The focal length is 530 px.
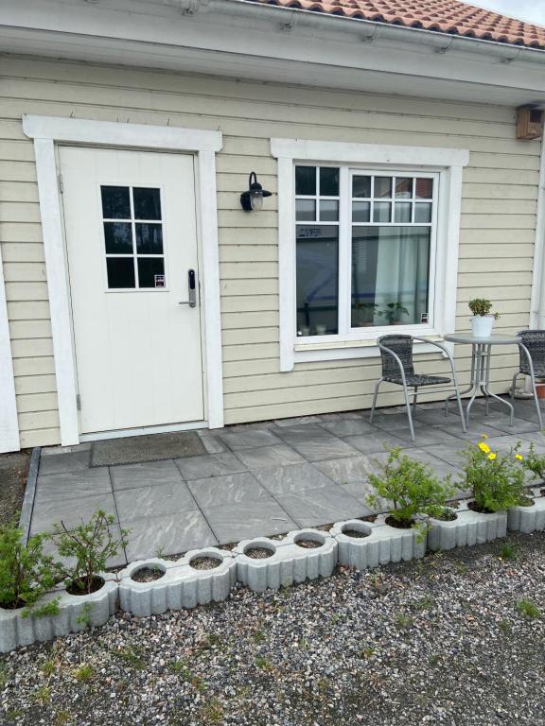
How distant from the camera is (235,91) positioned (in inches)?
150

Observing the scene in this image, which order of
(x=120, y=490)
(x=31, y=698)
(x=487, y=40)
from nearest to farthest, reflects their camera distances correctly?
(x=31, y=698) < (x=120, y=490) < (x=487, y=40)

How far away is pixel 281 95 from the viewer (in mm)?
3951

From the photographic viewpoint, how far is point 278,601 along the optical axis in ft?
6.94

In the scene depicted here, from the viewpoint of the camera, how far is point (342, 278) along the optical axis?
4453 mm

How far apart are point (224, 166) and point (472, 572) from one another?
3.07m

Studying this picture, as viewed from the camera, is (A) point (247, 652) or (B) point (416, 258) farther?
(B) point (416, 258)

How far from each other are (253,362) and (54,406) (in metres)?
1.48

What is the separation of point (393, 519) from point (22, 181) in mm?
3021

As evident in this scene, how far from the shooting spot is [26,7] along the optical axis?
2.94 meters

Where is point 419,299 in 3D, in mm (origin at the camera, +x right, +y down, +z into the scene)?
(1338, -581, 4824)

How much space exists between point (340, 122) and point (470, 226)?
1514 mm

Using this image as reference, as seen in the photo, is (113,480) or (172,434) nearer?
(113,480)

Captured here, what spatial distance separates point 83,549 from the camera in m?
2.01

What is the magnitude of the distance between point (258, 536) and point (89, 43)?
3.01 meters

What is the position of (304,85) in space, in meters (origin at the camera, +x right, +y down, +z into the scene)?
(0.24, -2.09, 4.00)

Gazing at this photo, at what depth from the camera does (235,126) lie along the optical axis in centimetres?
385

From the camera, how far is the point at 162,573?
2.16 metres

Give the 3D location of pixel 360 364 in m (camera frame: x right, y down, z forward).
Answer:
(0.75, 0.01, 4.57)

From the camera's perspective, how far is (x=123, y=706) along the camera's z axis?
1.61 meters

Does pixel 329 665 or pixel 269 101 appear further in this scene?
pixel 269 101

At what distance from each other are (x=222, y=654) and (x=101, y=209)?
2.91m

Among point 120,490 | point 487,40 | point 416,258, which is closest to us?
point 120,490
